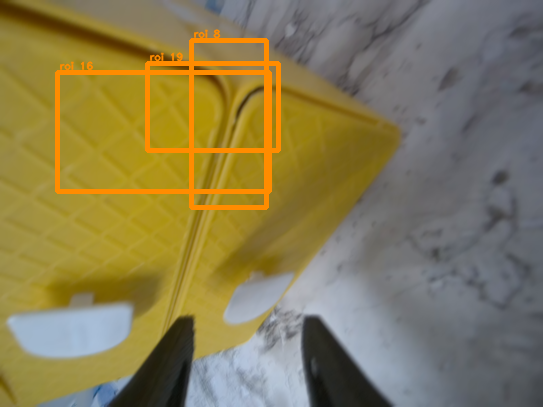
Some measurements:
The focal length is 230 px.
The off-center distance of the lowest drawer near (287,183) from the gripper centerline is 0.6 inches to the right.
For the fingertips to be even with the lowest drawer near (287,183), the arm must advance 0.4 inches.
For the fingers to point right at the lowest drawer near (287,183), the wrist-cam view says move up.
